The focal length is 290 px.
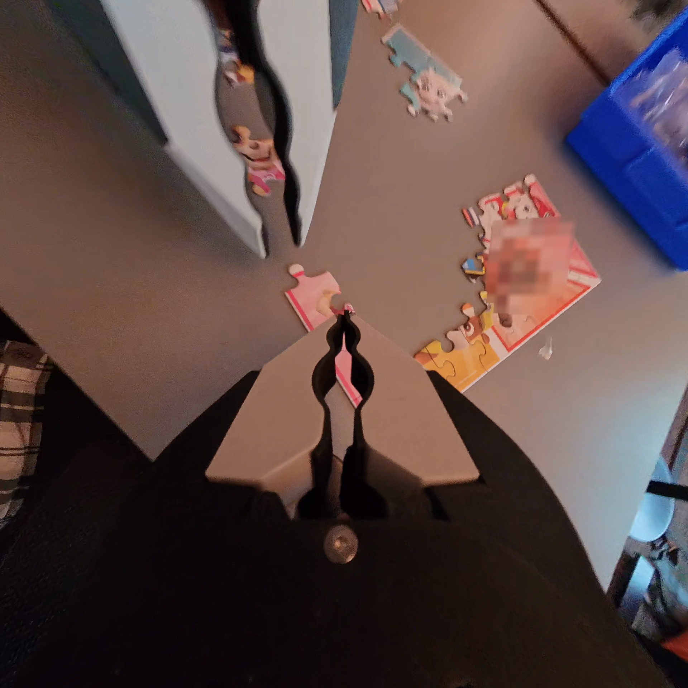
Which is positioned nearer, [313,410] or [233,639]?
[233,639]

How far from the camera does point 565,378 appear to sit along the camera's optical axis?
22.7 centimetres

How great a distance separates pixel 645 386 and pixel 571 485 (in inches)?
4.91

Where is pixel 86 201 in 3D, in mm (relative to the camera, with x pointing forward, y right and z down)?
(158, -141, -78)

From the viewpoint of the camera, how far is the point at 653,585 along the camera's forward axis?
1.074 meters

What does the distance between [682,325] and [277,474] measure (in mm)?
411

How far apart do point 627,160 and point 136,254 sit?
1.330ft

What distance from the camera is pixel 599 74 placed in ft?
1.108

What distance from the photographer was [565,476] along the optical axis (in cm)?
20.7

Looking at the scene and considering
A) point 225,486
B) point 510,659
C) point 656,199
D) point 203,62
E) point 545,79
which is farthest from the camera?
point 545,79

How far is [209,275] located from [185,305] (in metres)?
0.023

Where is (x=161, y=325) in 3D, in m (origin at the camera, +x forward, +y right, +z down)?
(0.156, -0.098, -0.010)

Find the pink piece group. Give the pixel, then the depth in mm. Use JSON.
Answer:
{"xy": [316, 297], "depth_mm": 184}

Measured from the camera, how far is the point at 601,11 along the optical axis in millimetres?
371

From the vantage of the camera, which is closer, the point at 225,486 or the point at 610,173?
the point at 225,486

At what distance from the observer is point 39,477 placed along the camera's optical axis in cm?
24.3

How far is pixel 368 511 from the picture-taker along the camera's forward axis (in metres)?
0.164

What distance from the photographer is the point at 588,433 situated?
0.726 feet
